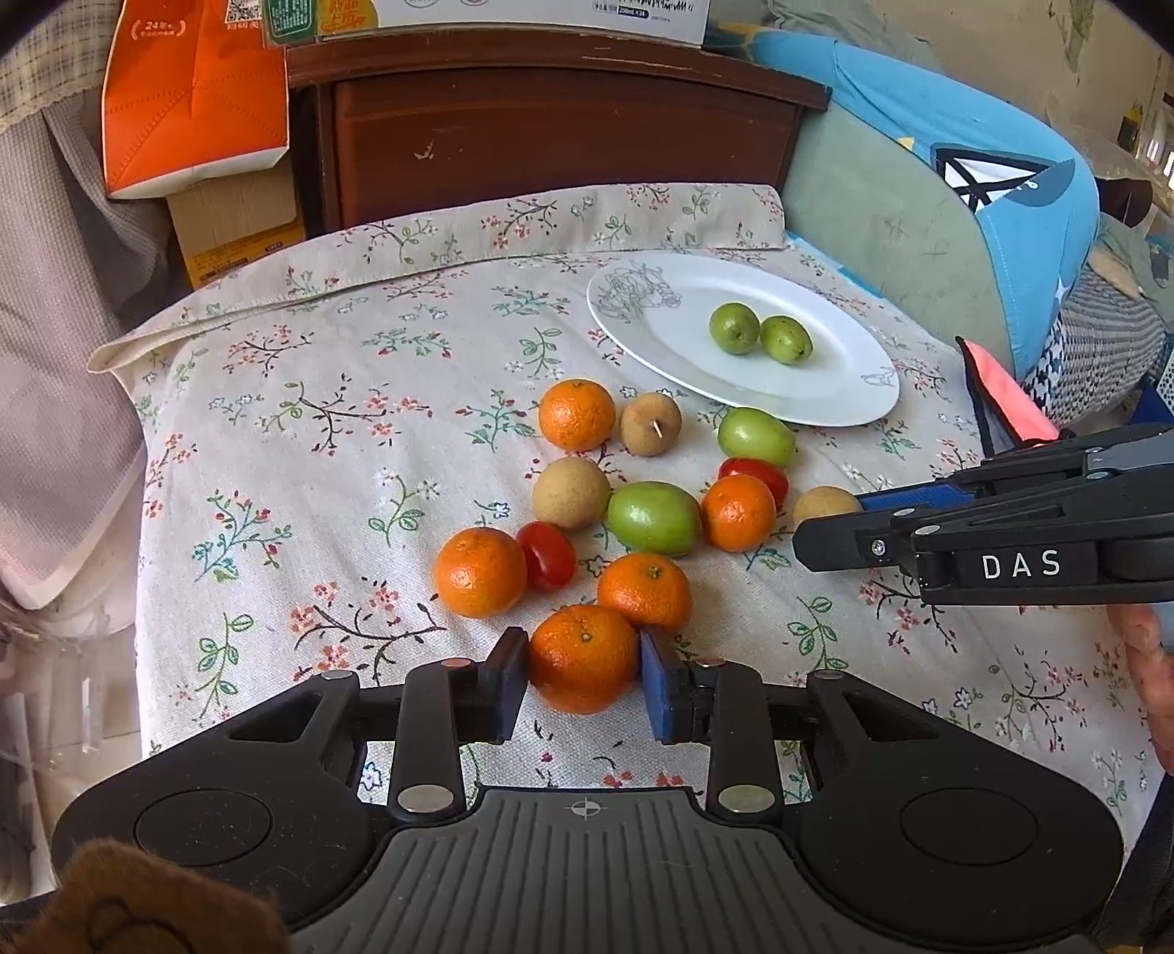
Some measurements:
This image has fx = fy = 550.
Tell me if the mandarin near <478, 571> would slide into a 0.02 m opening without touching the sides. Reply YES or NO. NO
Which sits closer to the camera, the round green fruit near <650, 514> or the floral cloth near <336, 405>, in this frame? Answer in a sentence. Between the round green fruit near <650, 514> and the floral cloth near <336, 405>, the lens is nearest to the round green fruit.
